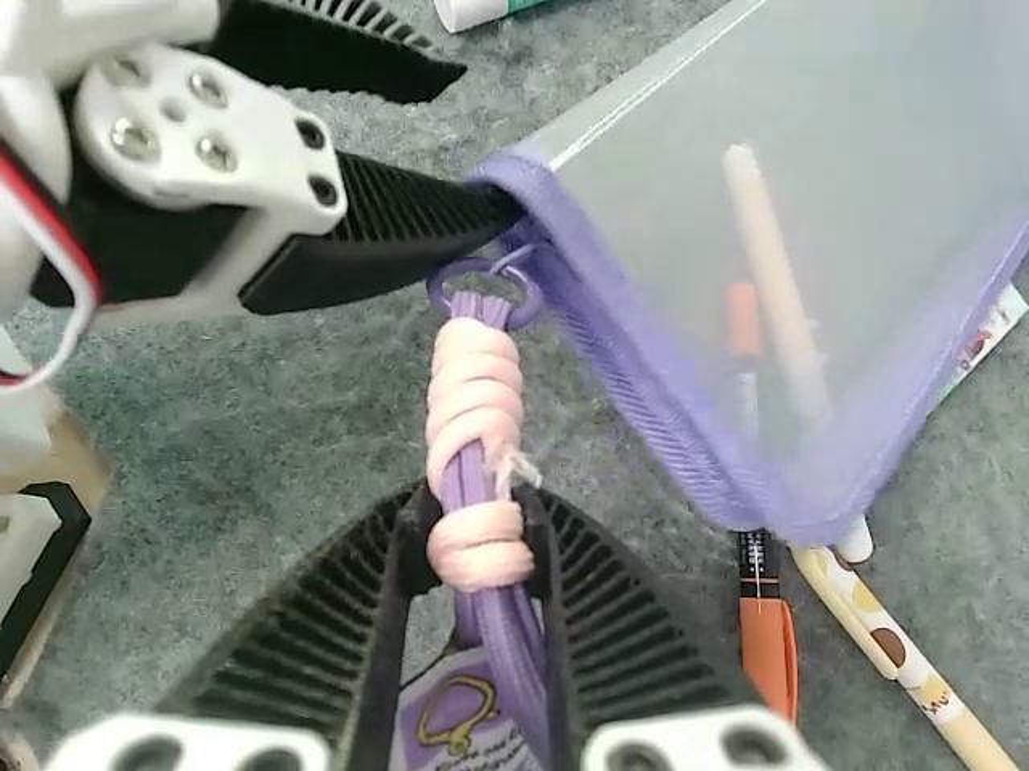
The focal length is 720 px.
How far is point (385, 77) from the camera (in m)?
0.151
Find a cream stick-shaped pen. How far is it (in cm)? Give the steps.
Position in the image: (830, 577)
Endpoints: (885, 676), (917, 649)
Size in pixels = sqrt((917 - 885)**2 + (676 - 649)**2) = 42 px
Physical size ~ 1.2 cm
Distance = focal length * physical size / size in pixels = 720 * 1.2 / 42 = 20.6 cm
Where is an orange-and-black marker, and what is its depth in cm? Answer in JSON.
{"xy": [766, 619], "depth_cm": 21.2}
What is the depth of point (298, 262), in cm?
12.1
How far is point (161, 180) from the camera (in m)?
0.095
